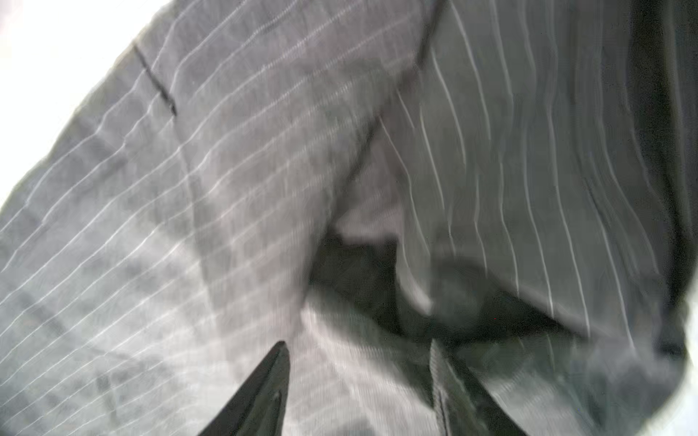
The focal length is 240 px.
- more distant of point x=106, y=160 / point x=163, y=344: Point x=163, y=344
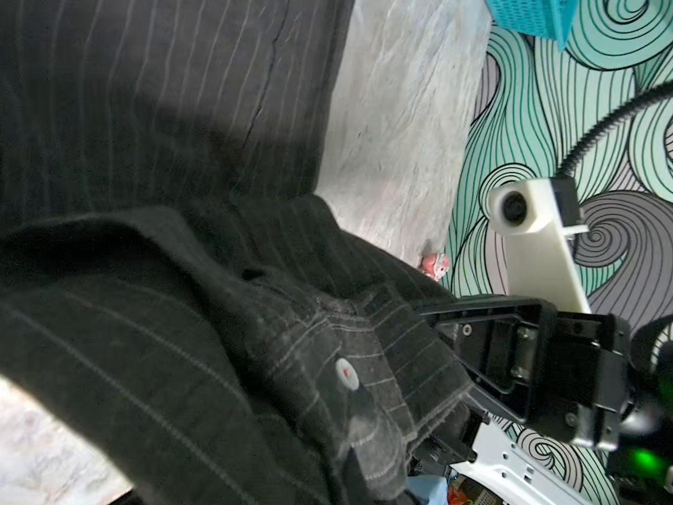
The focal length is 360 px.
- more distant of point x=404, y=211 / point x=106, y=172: Point x=404, y=211
